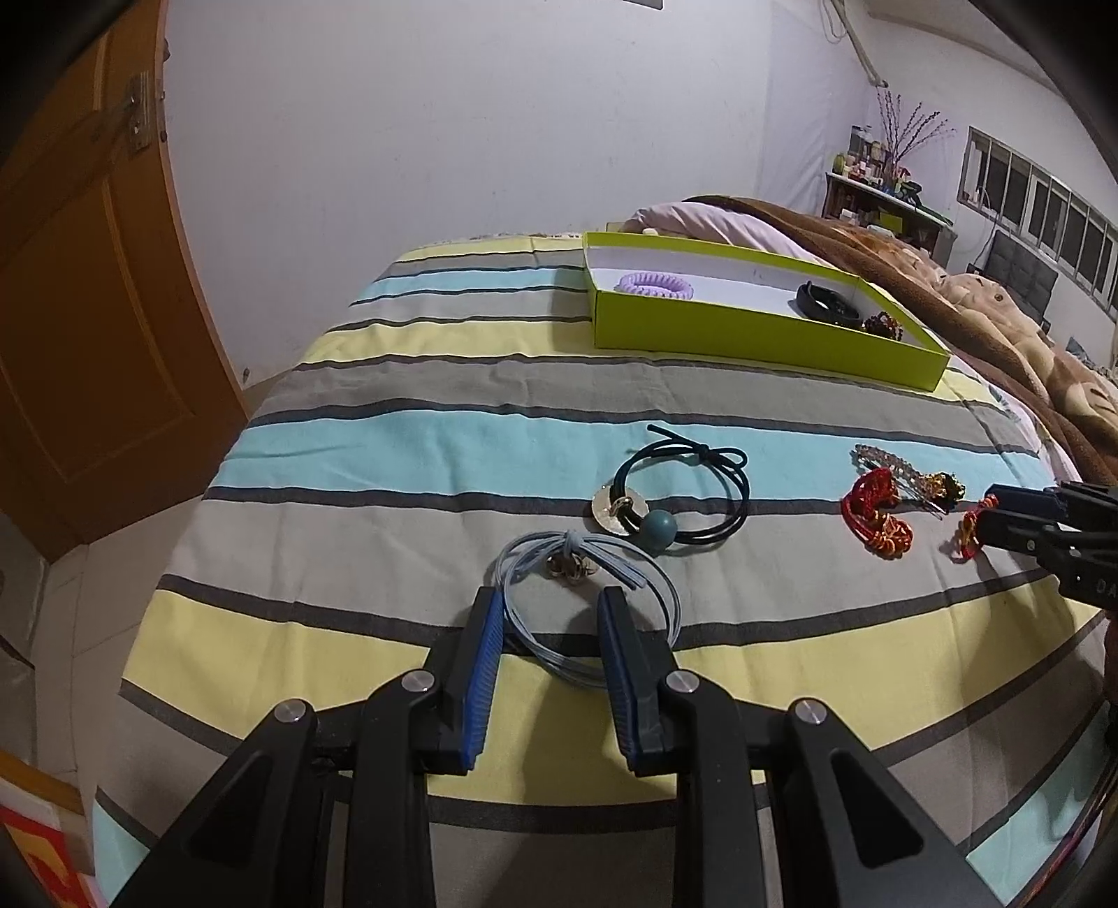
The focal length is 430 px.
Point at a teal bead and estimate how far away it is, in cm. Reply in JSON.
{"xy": [657, 528], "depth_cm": 13.9}
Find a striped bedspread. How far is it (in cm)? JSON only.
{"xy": [460, 418], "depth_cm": 18.8}
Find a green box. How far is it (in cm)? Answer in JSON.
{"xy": [739, 313], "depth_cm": 20.9}
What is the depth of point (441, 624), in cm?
12.3
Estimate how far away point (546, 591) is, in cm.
13.3
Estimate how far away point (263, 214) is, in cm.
74.3
